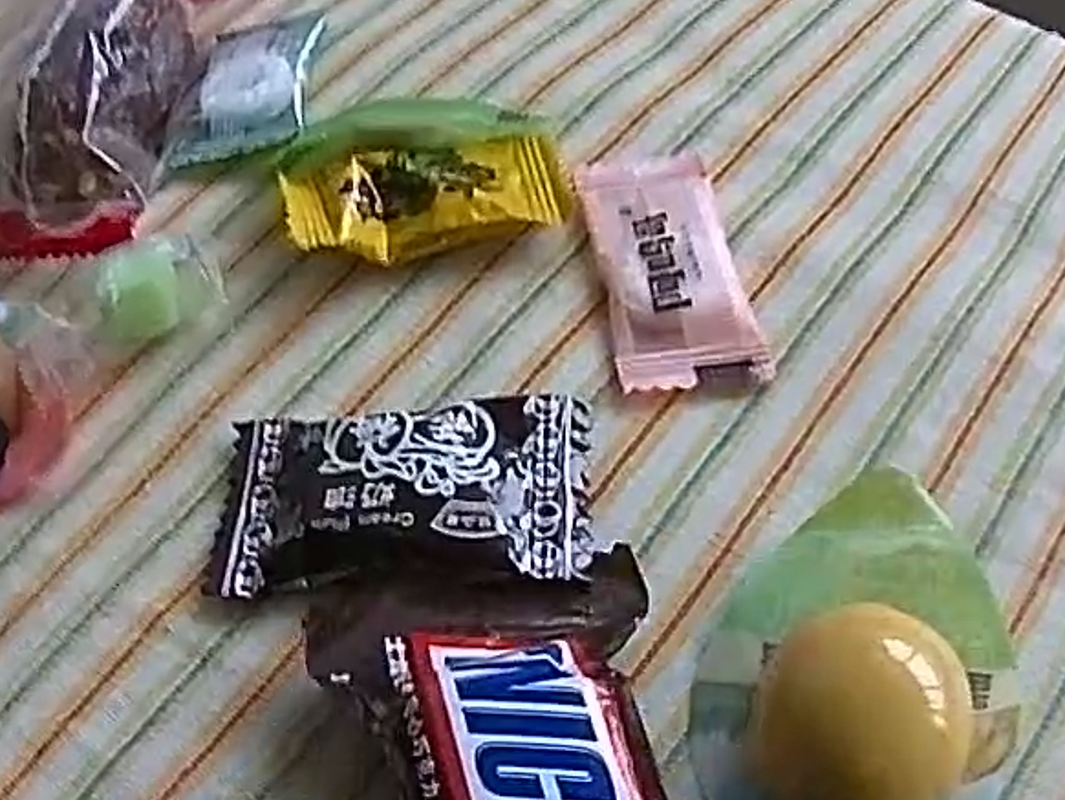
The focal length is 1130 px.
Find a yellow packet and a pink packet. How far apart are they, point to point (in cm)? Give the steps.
Yellow packet: at (416, 204), depth: about 17.1 cm
Pink packet: at (672, 277), depth: about 16.3 cm
Gap across the image: about 4.1 cm
Depth gap = 17.1 - 16.3 = 0.8 cm
Distance = sqrt(gap across the image^2 + depth gap^2) = sqrt(4.1^2 + 0.8^2) = 4.2 cm
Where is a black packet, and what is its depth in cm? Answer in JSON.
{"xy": [416, 497], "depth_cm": 14.3}
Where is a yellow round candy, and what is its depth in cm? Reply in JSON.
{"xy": [864, 744], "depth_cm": 11.6}
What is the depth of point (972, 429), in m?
0.152
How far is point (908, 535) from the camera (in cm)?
14.3
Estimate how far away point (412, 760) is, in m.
0.119
